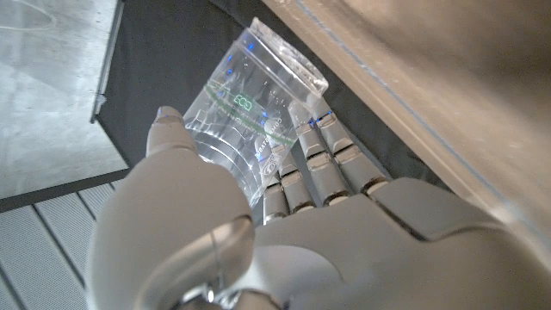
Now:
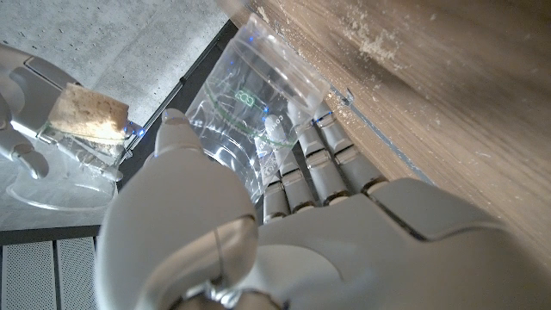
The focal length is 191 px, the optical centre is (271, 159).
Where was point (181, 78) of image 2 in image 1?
[115, 15]
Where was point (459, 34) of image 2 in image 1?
out of view
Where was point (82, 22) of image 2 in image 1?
out of view
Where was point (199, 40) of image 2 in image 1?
out of view
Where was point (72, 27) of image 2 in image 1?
out of view
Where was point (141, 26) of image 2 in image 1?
out of view
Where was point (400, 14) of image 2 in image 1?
out of view
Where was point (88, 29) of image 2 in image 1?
out of view
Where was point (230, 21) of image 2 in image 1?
out of view
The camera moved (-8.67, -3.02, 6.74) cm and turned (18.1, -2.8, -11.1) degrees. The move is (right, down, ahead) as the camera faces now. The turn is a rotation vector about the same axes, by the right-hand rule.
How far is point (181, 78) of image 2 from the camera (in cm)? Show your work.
Same point in image 1: (115, 15)
Lens distortion: small, but non-square pixels can throw off triangulation
Estimated depth ≈ 91.3 cm
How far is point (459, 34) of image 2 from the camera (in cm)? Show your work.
Same point in image 1: out of view, so can't triangulate
Estimated depth ≈ 9.0 cm
